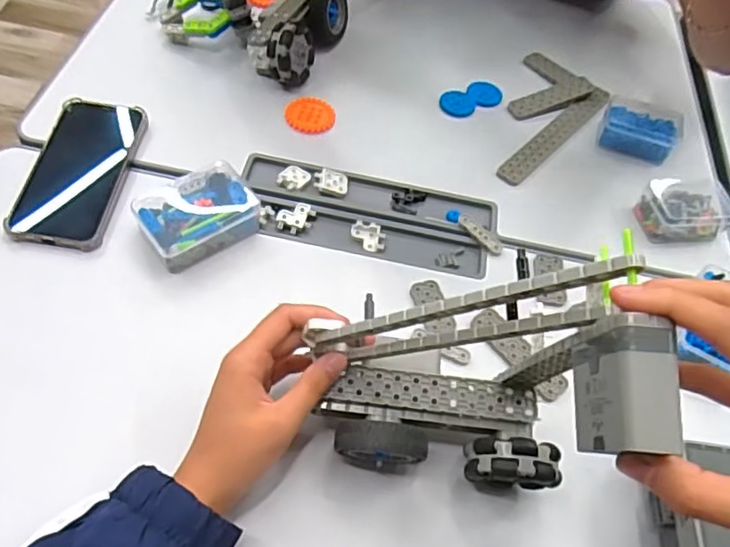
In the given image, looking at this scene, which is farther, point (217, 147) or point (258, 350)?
point (217, 147)

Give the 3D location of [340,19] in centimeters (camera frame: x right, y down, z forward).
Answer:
(-2.8, -28.7, 68.8)

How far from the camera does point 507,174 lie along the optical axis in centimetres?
61.3

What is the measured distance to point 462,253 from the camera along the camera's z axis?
55.3 cm

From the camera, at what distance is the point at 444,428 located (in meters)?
0.425

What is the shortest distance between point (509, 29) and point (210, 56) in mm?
366

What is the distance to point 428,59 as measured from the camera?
70.2 cm

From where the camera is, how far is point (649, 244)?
58.6cm

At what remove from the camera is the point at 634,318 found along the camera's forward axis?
0.265m

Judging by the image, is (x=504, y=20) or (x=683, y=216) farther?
(x=504, y=20)

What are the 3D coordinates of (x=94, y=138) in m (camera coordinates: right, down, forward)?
(-0.258, -0.129, 0.565)

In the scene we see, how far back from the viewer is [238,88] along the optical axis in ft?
2.098

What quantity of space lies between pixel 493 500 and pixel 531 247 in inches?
9.19

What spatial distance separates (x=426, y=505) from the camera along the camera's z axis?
42.5 cm

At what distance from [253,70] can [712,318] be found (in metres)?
0.536

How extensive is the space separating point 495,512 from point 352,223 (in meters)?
0.266

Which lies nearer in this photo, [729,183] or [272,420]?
[272,420]

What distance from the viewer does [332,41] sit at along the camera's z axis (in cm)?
68.9

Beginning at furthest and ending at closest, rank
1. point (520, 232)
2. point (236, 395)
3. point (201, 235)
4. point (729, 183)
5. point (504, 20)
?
point (504, 20)
point (729, 183)
point (520, 232)
point (201, 235)
point (236, 395)

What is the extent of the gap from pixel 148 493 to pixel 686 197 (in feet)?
1.758

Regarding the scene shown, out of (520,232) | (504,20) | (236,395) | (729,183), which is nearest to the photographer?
(236,395)

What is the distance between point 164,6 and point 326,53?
196 mm

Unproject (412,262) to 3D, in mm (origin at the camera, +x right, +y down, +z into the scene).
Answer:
(41, -10, 544)
